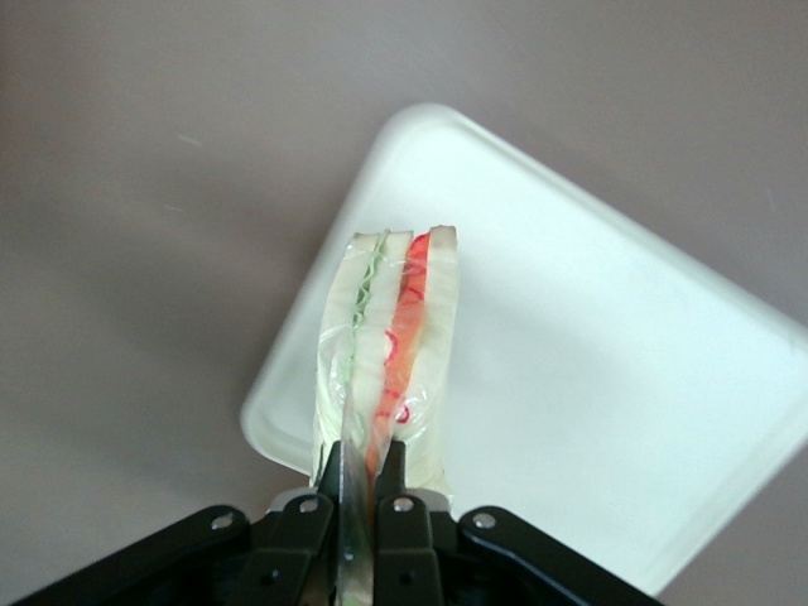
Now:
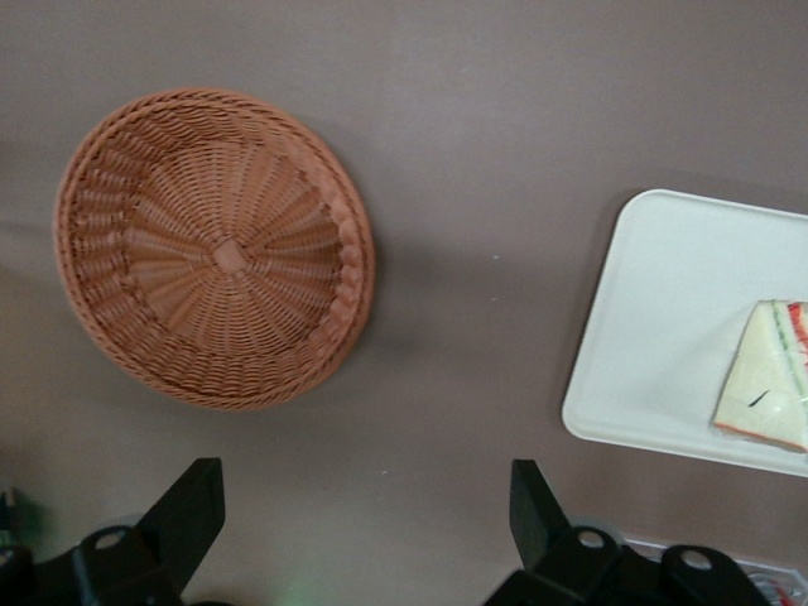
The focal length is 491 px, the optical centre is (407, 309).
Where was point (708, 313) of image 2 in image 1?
[480, 328]
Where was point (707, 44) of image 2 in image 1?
out of view
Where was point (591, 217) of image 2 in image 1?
[344, 125]
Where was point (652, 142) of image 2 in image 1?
[460, 33]
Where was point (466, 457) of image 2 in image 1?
[93, 442]
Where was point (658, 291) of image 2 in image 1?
hidden
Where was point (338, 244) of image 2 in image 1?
out of view
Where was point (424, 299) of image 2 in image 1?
[51, 173]
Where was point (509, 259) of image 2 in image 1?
[203, 150]
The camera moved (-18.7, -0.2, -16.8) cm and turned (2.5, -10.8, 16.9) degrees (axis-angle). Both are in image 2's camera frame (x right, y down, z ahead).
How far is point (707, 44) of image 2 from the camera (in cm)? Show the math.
Same point in image 1: out of view, so can't triangulate
Estimated depth ≈ 42.0 cm
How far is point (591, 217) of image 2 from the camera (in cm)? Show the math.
Same point in image 1: (344, 125)
Lens distortion: small
Without the rotation = (344, 125) rotated by (-2.5, 10.8, -16.9) degrees = (390, 163)
Disparity in x = 390 - 591 = -201 px
Pixels from centre = 390 - 407 = -17 px
Depth = (focal length * move right - pixels from centre * move ahead) / disparity = (491 * (-18.7) - (-17) * (-16.8)) / (-201) = (-9181.7 - 285.6) / (-201) = -9467.3 / (-201) = 47.1 cm
